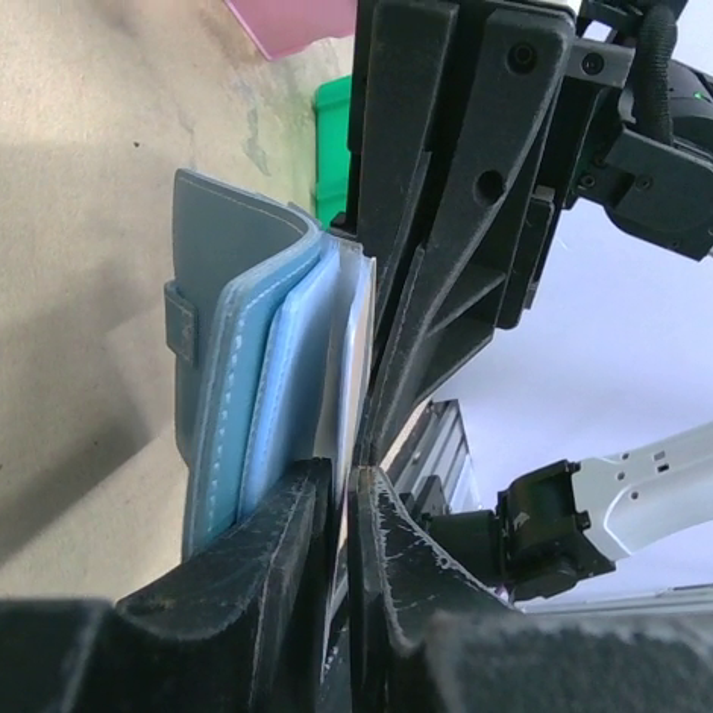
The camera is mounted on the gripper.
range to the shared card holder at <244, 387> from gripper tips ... 4.4 centimeters.
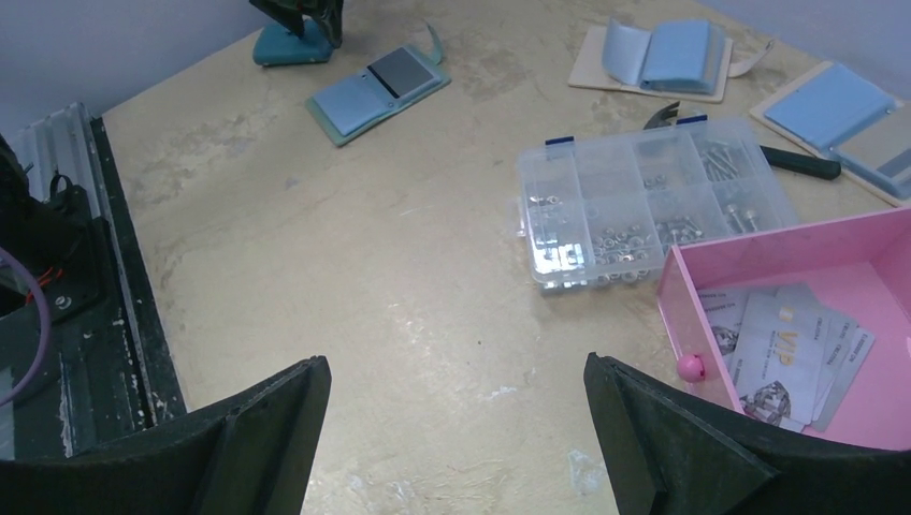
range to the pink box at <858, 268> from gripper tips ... 37.5 centimeters.
